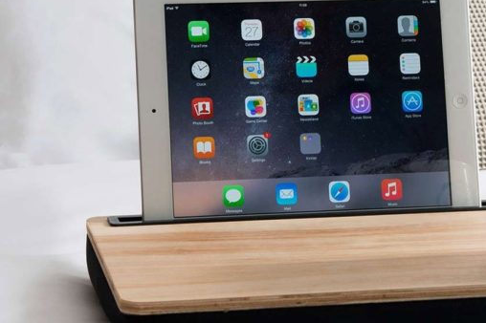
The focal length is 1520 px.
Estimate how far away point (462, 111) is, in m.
1.110
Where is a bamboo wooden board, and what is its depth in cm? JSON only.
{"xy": [324, 264], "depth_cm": 96.8}
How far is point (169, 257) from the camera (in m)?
0.983
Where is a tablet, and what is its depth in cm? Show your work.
Position in the image: (303, 95)
Edge pixels: (140, 97), (473, 95)
Size in the image = sqrt((473 - 140)^2 + (97 - 95)^2) = 333 px
Actual size: about 24.0 cm
Distance from the camera = focal length * actual size / size in the image = 1520 * 24.0 / 333 = 109.5 cm
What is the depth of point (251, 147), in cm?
108.5
